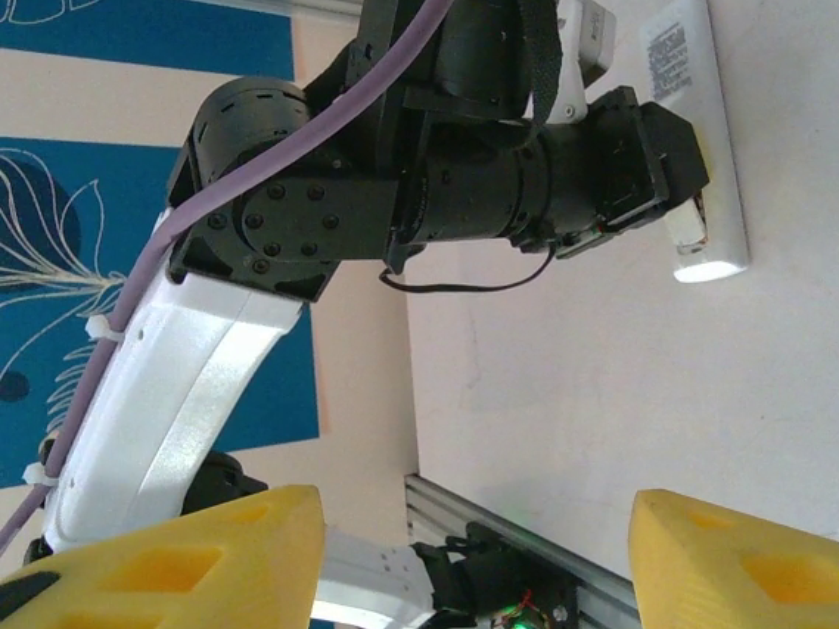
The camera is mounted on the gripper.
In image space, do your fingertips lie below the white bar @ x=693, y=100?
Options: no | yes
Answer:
yes
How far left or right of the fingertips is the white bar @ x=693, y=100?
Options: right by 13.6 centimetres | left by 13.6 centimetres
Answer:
right by 13.6 centimetres
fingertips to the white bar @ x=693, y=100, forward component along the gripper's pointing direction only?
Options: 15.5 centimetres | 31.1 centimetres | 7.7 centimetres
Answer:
31.1 centimetres
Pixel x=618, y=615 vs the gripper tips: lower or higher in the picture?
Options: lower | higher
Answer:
lower
